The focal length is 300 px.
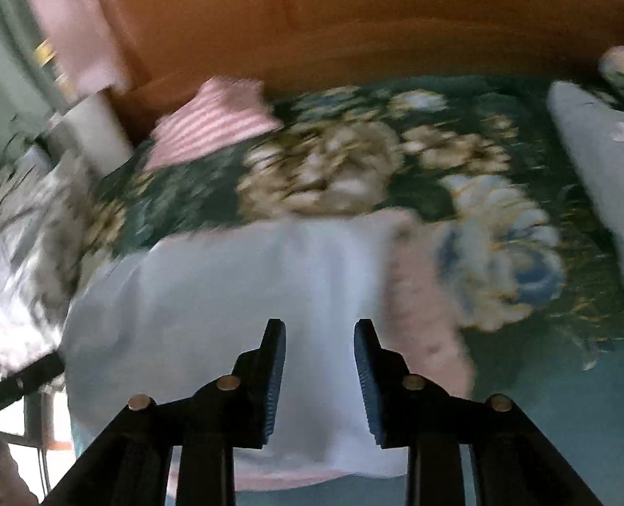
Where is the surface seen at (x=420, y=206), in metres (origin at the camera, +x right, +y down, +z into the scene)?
(0.125, -0.053, 0.323)

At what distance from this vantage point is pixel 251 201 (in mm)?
360

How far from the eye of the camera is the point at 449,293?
0.889ft

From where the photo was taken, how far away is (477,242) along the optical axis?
0.29 m

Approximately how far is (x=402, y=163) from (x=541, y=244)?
207 millimetres

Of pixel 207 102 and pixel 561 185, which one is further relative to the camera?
pixel 207 102

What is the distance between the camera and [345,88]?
46.0 centimetres

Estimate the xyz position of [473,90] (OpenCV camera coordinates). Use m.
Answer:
(0.293, -0.297, 0.424)

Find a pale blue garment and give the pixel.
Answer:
(242, 306)

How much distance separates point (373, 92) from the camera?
446 mm

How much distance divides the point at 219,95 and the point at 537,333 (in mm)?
543

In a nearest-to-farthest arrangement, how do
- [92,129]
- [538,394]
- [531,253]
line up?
[538,394], [531,253], [92,129]

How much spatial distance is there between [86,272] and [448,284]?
48.3 centimetres

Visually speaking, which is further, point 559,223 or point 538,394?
point 559,223

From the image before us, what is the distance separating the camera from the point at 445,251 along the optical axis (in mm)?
293

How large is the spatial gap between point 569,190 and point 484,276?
8.85 inches

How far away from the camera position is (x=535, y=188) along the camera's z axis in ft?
1.02

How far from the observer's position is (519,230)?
0.29 meters

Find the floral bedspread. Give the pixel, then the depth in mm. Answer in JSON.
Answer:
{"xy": [343, 172], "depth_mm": 364}

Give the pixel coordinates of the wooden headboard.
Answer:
(367,8)
